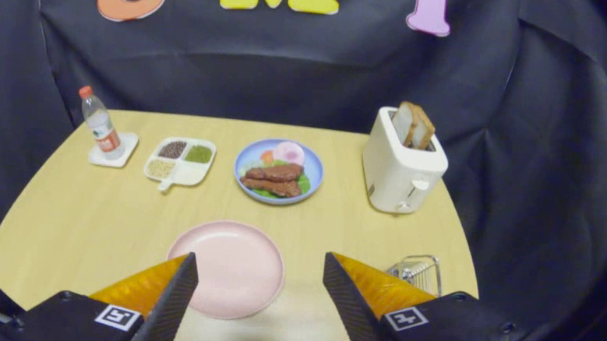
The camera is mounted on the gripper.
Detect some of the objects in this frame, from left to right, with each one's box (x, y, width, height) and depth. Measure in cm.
plastic bottle: [79, 86, 46, 74]; 47.1 cm
white divided dish: [88, 132, 51, 35]; 62.5 cm
white divided dish: [144, 137, 72, 55]; 55.2 cm
pink plate: [167, 221, 117, 98]; 38.7 cm
blue plate: [234, 139, 89, 67]; 59.4 cm
grilled meat: [242, 175, 60, 23]; 51.0 cm
grilled meat: [245, 163, 58, 18]; 54.2 cm
white toaster: [362, 107, 86, 106]; 43.4 cm
metal wire rack: [386, 255, 57, 42]; 36.6 cm
bread slice: [392, 101, 24, 46]; 49.2 cm
bread slice: [411, 104, 24, 46]; 45.6 cm

